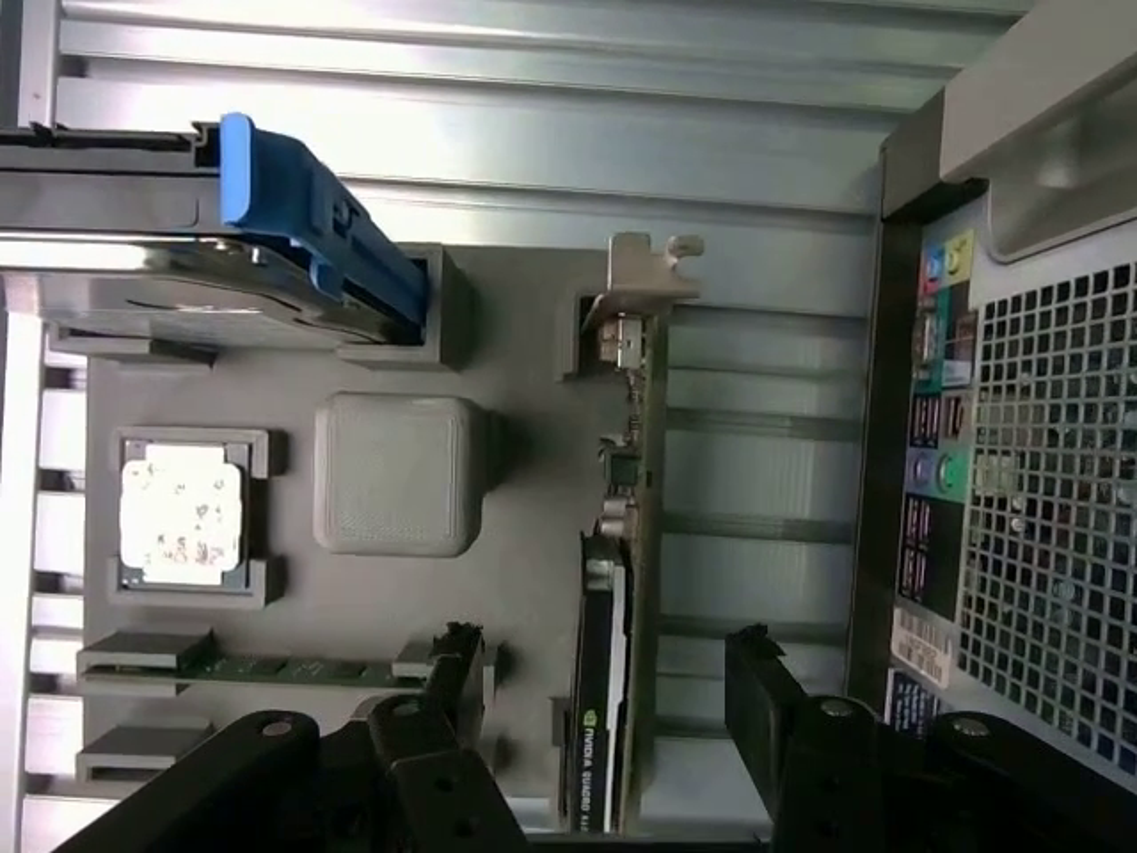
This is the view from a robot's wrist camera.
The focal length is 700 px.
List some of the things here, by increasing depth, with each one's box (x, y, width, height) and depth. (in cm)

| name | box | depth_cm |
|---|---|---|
| hard drive | [0, 233, 391, 115] | 13.7 |
| computer processor | [110, 426, 172, 182] | 24.9 |
| gray fixture board | [83, 249, 542, 547] | 26.6 |

